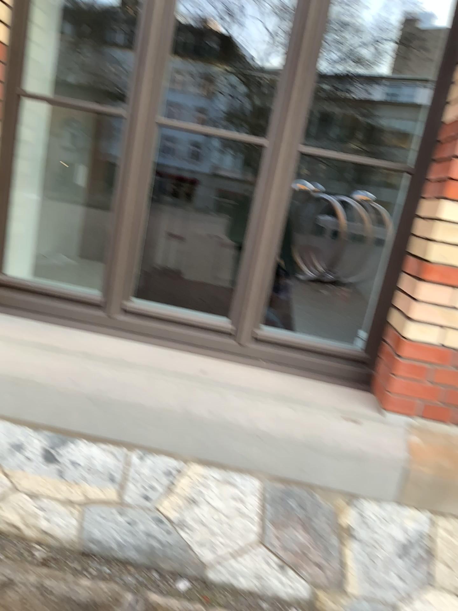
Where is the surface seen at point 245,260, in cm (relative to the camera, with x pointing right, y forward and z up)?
(7, 208, 16)

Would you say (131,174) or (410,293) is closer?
(410,293)

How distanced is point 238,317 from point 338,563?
1031 millimetres

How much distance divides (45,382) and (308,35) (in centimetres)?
162

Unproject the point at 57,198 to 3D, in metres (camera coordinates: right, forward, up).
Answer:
(-1.51, 4.48, 0.89)

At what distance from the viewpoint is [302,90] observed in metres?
1.94

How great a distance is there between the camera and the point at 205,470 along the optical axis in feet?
6.29

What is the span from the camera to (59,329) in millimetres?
2076

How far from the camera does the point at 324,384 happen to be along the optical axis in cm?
205

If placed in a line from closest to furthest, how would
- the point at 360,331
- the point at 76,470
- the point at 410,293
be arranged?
the point at 410,293 → the point at 76,470 → the point at 360,331

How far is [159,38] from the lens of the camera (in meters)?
1.92

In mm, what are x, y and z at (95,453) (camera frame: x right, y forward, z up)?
(-508, 1938, -592)

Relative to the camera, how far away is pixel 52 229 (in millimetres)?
4520

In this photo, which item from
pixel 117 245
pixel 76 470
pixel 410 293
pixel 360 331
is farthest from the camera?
pixel 360 331

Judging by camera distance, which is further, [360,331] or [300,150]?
[360,331]

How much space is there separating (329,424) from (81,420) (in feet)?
3.05

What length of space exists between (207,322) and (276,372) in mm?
366

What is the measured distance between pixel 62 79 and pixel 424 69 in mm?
3130

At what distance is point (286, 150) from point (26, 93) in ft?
3.60

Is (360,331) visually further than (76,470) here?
Yes

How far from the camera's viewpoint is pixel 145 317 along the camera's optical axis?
218cm

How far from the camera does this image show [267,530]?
6.41ft

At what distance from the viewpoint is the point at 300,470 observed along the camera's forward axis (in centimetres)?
187
